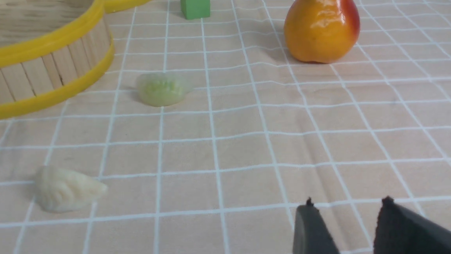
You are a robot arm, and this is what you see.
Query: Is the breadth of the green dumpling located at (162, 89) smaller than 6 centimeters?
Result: yes
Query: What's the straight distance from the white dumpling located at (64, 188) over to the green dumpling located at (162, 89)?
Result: about 14 centimeters
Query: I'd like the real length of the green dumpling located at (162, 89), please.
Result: about 6 centimeters
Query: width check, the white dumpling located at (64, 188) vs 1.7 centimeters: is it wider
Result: yes
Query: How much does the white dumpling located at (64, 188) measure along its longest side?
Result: about 5 centimeters
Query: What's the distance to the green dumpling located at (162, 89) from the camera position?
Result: about 35 centimeters
